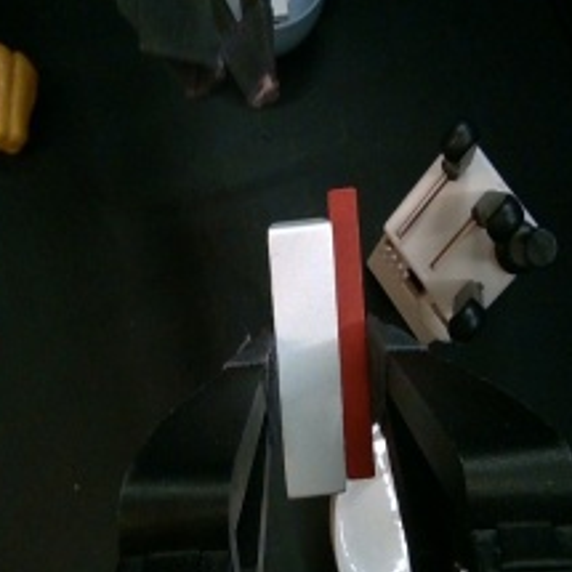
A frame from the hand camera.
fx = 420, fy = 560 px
Check whether the distance from the camera to the point at (325, 174) exceeds 23 centimeters. (Y/N)
Y
depth check: the point at (392, 565) beyond the point at (163, 184)? (Y/N)
N
Depth check: is the point at (477, 541) in front of the point at (301, 206) from the camera's point of view? (Y/N)
Y
Given the point at (429, 389) and the point at (62, 224), return the one farther from the camera.
point at (62, 224)
Checking: how far is the point at (163, 184) from the point at (429, 389)? Answer in centimeters.
35.8
